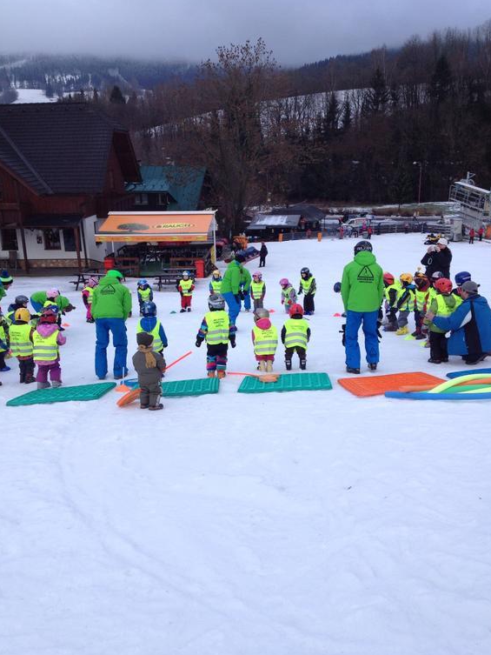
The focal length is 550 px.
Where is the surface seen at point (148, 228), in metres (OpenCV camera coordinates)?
(-4.20, -4.28, 23.63)

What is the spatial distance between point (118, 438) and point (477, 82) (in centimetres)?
8159

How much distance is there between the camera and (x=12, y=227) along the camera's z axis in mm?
23826

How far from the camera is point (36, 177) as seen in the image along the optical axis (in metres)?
24.9

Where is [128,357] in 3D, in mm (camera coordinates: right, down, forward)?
(-2252, 568, 10511)

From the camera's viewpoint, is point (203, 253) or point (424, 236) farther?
point (424, 236)

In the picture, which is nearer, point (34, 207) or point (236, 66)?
point (34, 207)

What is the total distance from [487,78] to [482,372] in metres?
81.1

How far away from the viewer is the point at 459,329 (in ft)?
26.8

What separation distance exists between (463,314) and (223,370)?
3659 mm

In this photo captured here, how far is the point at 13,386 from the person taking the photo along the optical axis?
361 inches

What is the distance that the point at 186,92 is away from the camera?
3921cm

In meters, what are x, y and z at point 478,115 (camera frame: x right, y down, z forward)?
(27.90, -25.40, 65.48)

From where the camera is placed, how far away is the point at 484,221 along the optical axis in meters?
34.0

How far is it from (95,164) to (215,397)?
20895mm

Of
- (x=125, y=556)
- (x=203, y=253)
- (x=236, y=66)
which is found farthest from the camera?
(x=236, y=66)

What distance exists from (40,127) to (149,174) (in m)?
12.4

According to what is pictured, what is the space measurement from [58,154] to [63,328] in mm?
15523

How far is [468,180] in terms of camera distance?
38.3 m

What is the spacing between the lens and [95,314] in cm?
859

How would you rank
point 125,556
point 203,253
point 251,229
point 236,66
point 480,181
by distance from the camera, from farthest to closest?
point 480,181
point 251,229
point 236,66
point 203,253
point 125,556

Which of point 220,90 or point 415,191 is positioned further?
point 415,191

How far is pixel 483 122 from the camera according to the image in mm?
65357
